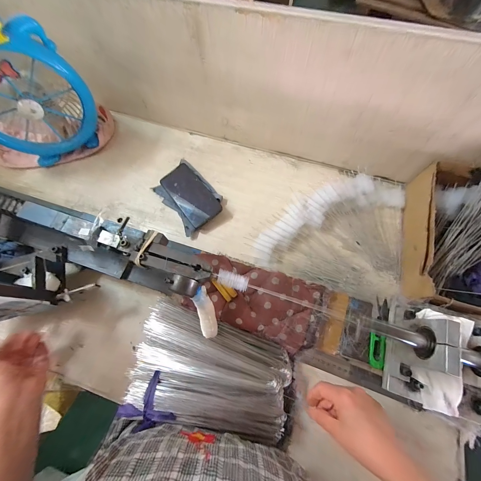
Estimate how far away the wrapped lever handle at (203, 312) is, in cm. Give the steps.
Edge pixels: (198, 288), (214, 337)
Real span across the line of sight ≈ 8.0 cm
Apparent span = √((214 - 198)² + (337 - 288)²) = 52 px
Focal length ≈ 230 px
Distance from the camera = focal length × real span / apparent span = 230 × 8.0 / 52 = 35.4 cm
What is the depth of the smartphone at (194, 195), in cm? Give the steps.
Edge pixels: (172, 170), (212, 219)
Real span across the line of sight ≈ 14.6 cm
Apparent span = √((212 - 172)² + (219 - 170)²) = 63 px
Distance from the camera = focal length × real span / apparent span = 230 × 14.6 / 63 = 53.3 cm
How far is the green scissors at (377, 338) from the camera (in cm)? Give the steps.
Edge pixels: (384, 299), (377, 370)
Real span across the line of sight ≈ 12.0 cm
Apparent span = √((384 - 377)² + (370 - 299)²) = 71 px
Distance from the camera = focal length × real span / apparent span = 230 × 12.0 / 71 = 38.9 cm
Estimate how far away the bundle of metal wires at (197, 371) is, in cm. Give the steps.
Edge pixels: (134, 350), (289, 385)
Real span across the line of sight ≈ 27.8 cm
Apparent span = √((289 - 134)² + (385 - 350)²) = 159 px
Distance from the camera = focal length × real span / apparent span = 230 × 27.8 / 159 = 40.2 cm
